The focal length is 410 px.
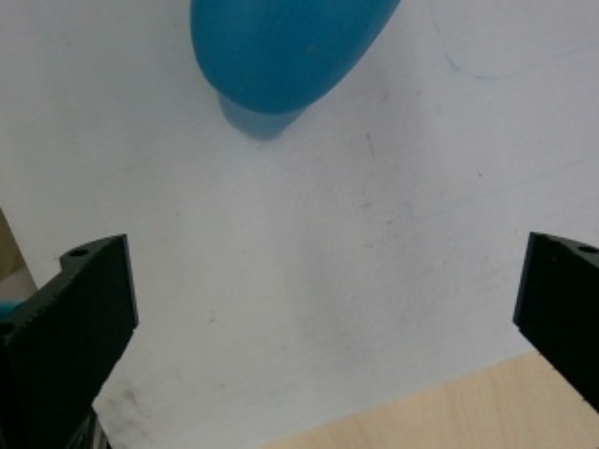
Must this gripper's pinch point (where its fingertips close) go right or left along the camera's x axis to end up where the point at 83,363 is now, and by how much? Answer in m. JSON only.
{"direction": "left", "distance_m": 0.044}

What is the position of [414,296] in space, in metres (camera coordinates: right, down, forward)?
(0.079, 0.050, 0.286)

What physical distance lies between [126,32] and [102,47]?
0.02m

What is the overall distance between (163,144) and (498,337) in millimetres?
267

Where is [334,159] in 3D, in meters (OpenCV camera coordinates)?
(0.022, -0.042, 0.266)

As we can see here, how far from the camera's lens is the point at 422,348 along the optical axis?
0.957 ft

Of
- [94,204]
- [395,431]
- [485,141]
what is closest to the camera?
[94,204]

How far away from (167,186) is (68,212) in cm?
6.5

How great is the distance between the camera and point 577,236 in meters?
0.29

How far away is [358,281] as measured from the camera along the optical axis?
10.99 inches

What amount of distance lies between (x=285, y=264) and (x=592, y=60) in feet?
0.80

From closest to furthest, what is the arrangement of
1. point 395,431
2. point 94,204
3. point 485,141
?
point 94,204 → point 485,141 → point 395,431

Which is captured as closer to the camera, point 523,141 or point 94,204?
point 94,204

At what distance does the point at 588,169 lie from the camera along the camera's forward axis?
287mm

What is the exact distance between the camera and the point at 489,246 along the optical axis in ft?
0.94

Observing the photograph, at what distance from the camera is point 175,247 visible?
26.2 cm

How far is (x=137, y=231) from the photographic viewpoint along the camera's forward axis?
25.8 cm

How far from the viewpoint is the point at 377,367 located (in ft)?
0.95

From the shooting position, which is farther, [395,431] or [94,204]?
[395,431]

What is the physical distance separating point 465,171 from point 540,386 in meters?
0.17

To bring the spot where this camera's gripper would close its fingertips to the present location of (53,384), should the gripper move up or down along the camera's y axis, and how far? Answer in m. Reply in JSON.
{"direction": "down", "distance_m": 0.020}

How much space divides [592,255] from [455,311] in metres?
0.22

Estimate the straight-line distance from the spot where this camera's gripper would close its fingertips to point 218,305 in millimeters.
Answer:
175

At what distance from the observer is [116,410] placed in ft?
0.89

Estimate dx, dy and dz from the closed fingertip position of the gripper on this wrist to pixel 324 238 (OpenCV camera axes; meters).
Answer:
(0.013, 0.003, 0.160)

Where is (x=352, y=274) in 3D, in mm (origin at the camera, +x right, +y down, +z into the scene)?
(36, 34, 278)
